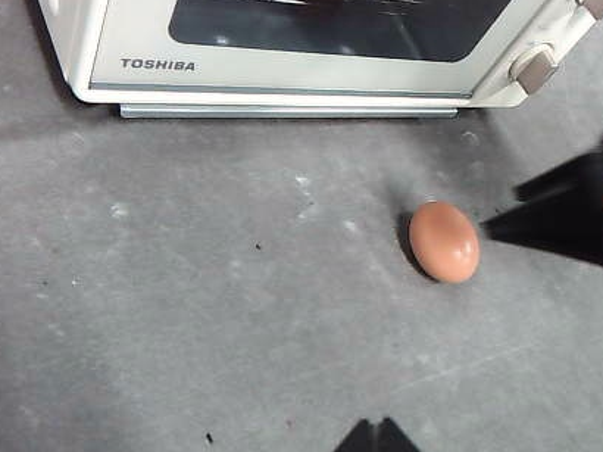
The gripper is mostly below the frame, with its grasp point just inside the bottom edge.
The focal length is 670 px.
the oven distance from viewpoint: 0.32 metres
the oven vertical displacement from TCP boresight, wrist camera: up 0.08 metres
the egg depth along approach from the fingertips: 0.33 metres
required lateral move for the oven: left
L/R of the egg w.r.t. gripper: right
